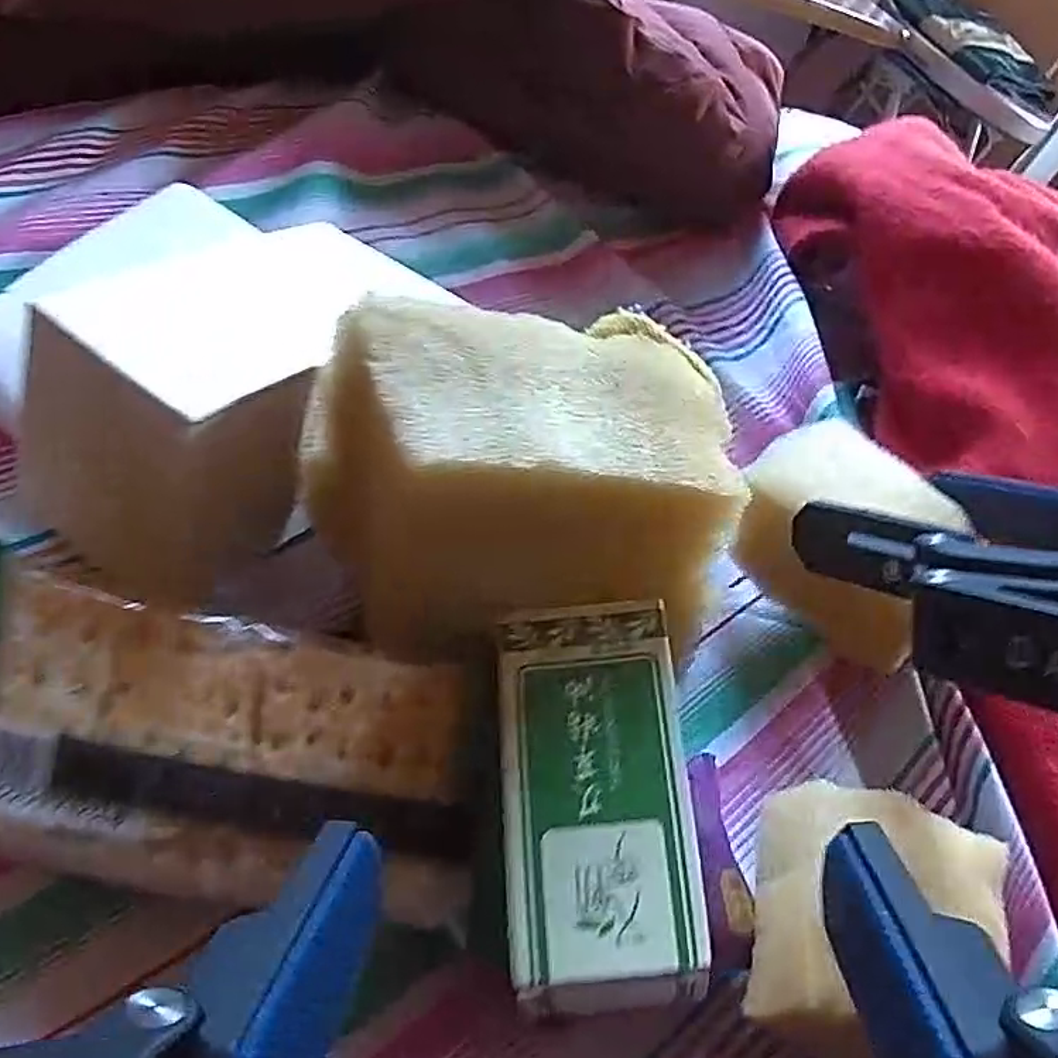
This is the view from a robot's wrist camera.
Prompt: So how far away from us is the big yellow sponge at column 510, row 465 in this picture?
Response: The depth is 14.1 centimeters.

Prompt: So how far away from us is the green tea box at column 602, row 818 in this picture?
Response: The depth is 14.0 centimeters.

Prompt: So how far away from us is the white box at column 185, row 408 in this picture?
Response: The depth is 13.4 centimeters.

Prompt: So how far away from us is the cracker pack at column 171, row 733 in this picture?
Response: The depth is 13.4 centimeters.

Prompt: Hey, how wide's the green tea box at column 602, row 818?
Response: roughly 3.1 centimeters

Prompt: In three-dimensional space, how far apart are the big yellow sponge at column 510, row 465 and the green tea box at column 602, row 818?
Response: approx 6.0 centimeters

